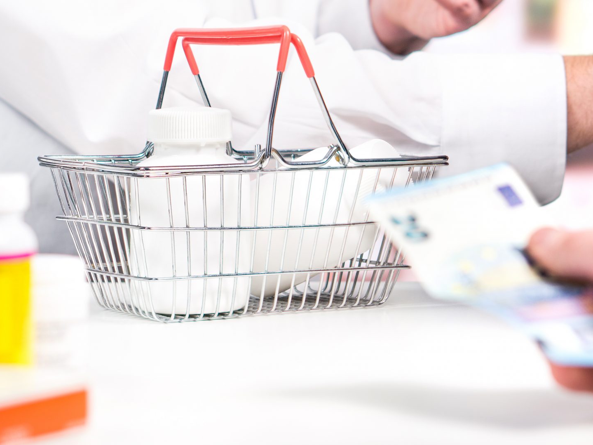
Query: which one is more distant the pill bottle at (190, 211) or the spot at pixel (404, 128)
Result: spot at pixel (404, 128)
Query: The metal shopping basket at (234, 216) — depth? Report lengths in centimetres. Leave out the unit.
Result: 75.4
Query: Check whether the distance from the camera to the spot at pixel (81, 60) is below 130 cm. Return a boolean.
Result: True
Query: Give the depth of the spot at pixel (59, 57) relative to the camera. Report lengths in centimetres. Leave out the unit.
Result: 85.8
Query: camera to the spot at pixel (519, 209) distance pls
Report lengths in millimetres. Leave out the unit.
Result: 626
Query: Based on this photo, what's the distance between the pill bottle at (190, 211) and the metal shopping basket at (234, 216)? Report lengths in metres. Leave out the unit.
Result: 0.033
